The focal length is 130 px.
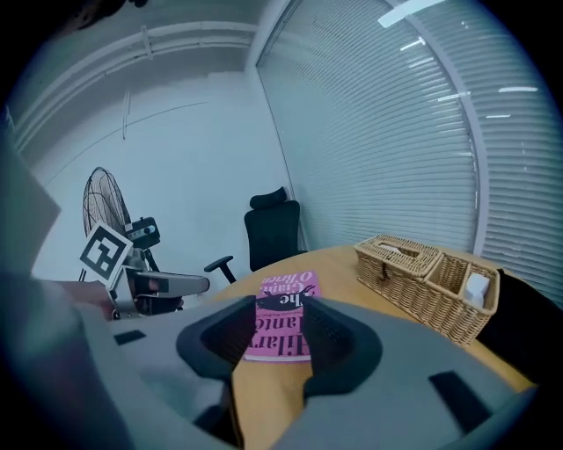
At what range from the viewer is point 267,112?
0.934m

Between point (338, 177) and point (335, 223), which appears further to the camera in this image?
point (335, 223)

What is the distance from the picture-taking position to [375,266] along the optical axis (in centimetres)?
24.6

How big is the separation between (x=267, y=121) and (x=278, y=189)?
2.059 ft

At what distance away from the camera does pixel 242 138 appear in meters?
1.013

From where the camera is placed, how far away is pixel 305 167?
0.820m

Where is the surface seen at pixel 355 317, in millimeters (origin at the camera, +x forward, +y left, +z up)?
(64, -43, -53)

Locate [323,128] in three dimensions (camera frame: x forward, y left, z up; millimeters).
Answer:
(583, -213, 520)

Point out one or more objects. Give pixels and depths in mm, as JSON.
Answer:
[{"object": "pink book", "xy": [283, 326], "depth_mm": 217}]

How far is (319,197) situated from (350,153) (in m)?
0.330

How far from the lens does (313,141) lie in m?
0.677

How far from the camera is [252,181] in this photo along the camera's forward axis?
1106 mm

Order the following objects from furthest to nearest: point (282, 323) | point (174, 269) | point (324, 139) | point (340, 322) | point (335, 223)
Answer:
1. point (174, 269)
2. point (335, 223)
3. point (324, 139)
4. point (282, 323)
5. point (340, 322)

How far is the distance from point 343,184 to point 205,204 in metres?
1.031

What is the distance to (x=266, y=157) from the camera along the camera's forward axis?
43.08 inches

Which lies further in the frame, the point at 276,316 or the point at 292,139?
the point at 292,139

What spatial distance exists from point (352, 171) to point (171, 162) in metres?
1.315

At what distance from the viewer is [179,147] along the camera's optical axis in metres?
0.857
